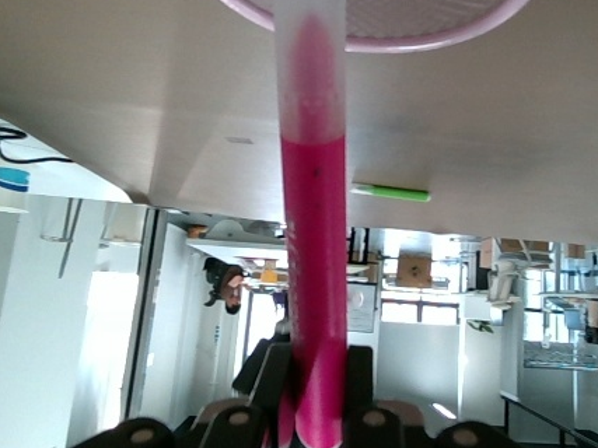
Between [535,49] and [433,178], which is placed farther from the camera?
[433,178]

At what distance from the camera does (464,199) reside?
87.6 centimetres

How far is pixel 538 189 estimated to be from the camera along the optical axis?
2.435 ft

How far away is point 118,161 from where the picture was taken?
0.884 metres

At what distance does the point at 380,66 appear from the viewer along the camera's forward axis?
15.80 inches

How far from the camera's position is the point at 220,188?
1.028 m

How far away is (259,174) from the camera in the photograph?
0.859m

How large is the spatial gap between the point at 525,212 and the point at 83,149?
72.8 centimetres

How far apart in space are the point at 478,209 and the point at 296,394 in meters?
0.860

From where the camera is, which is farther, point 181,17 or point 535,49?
point 181,17

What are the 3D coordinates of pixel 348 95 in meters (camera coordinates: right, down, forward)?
(0.044, -0.114, 0.472)

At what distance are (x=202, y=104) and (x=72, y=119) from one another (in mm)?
204

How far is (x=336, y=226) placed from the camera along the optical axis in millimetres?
136

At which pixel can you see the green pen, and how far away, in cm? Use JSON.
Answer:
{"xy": [391, 191], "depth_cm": 84.7}

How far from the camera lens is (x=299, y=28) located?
0.387 feet

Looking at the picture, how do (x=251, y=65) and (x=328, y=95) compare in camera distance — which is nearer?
(x=328, y=95)

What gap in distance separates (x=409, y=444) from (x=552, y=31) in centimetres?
29.1

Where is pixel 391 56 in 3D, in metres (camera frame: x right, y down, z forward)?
(0.067, -0.121, 0.379)
